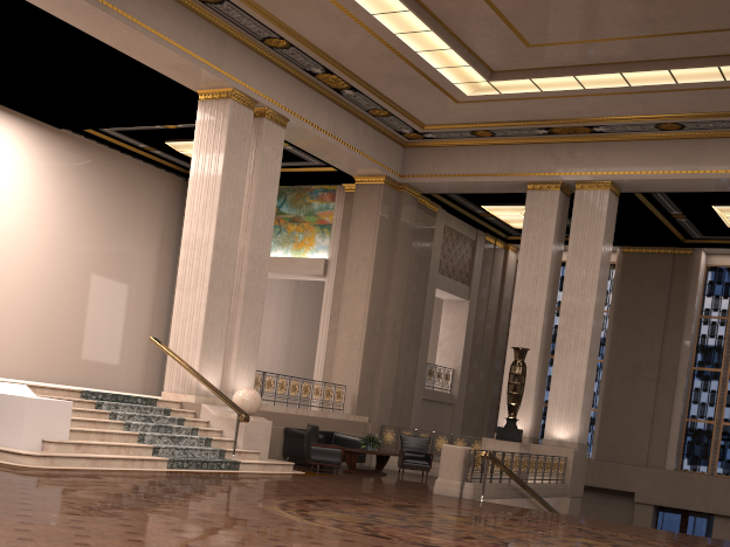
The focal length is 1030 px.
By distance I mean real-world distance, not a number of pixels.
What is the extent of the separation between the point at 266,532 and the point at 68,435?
5.60 metres

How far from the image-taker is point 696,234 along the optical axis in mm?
26112

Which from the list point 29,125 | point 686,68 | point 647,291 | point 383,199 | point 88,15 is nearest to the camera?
point 88,15

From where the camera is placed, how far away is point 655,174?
20837 millimetres

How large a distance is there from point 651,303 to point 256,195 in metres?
12.8

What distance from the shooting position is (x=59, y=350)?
22.2m

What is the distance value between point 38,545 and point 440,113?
16.3m

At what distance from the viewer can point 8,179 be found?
20.9 meters

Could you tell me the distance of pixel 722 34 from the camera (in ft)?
54.2

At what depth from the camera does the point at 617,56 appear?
17835 millimetres

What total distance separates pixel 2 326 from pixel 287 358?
1086cm

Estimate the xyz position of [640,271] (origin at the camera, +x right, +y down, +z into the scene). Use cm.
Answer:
(713, 1, 2756)

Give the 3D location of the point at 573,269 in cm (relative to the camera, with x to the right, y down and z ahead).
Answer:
(422, -5, 2142)

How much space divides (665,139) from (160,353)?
1246cm

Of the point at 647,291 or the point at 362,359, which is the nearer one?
the point at 362,359

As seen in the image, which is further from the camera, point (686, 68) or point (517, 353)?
point (517, 353)

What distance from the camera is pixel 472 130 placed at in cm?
2211

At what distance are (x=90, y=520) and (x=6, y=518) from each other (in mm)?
707

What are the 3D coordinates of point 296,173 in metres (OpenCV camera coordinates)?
(-1.57, -2.25, 24.05)

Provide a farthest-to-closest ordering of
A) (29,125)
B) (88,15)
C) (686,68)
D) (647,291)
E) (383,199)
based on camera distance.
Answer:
(647,291)
(383,199)
(29,125)
(686,68)
(88,15)

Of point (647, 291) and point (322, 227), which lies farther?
point (647, 291)

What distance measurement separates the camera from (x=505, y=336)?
29554 mm

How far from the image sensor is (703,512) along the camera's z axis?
1017 inches
